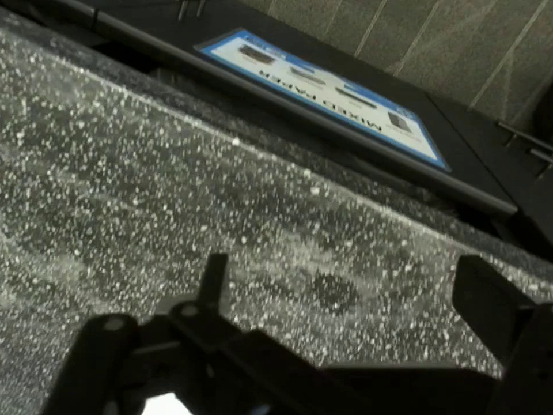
Measured from the camera, the spot at pixel (253,71) is 17.5 inches away.
Seen from the camera, the spot at pixel (93,290) lies at a depth of 12.4 inches.
The segment joining the spot at pixel (93,290) and the spot at pixel (29,135) has a length of 4.8 inches.
Going straight from the spot at pixel (511,289) to the spot at pixel (294,343) covers 8.1 inches.
The spot at pixel (529,173) and the spot at pixel (253,71) are 16.8 inches apart.
